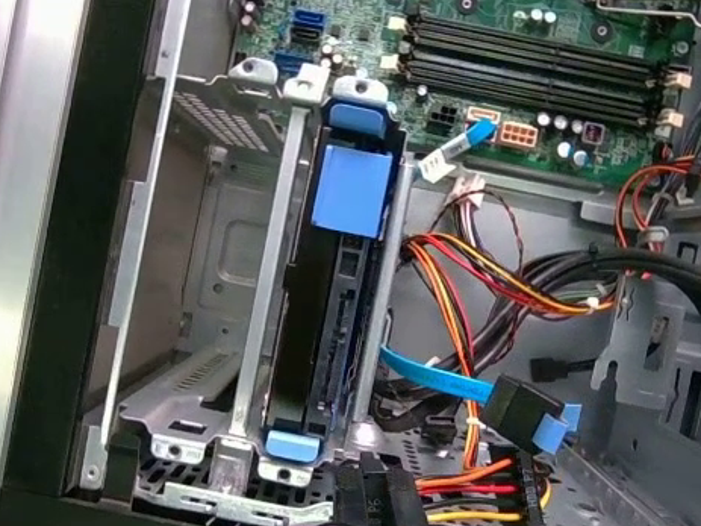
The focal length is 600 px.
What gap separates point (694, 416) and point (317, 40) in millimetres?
294

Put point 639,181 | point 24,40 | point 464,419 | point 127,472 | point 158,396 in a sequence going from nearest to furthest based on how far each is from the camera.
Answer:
point 127,472, point 158,396, point 464,419, point 639,181, point 24,40

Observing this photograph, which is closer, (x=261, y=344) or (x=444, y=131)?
(x=261, y=344)

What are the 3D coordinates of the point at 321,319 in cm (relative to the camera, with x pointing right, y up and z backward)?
(-0.9, -1.8, -19.5)

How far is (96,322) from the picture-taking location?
17.5 cm

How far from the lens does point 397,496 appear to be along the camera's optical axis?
135 millimetres

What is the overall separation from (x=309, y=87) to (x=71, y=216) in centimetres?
8.2

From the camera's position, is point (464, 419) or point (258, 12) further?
point (258, 12)

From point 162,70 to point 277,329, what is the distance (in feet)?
0.291

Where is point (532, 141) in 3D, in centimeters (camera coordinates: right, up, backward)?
(9.7, 6.5, -32.1)

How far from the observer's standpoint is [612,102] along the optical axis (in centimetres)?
32.3

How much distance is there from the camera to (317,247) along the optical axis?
0.194 metres

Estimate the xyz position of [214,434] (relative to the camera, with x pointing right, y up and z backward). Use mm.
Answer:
(-46, -57, -199)

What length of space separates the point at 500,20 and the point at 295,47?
113 mm

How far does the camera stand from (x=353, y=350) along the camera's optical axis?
198mm

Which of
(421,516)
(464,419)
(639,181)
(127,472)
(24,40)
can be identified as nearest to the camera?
(421,516)

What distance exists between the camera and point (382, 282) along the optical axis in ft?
0.656

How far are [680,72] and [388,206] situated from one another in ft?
0.708

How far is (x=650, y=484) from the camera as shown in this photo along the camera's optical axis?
289 mm

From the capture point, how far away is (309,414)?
19.5 centimetres

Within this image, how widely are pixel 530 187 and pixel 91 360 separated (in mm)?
252

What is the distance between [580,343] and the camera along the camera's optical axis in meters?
0.347

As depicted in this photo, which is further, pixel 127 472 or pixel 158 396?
pixel 158 396
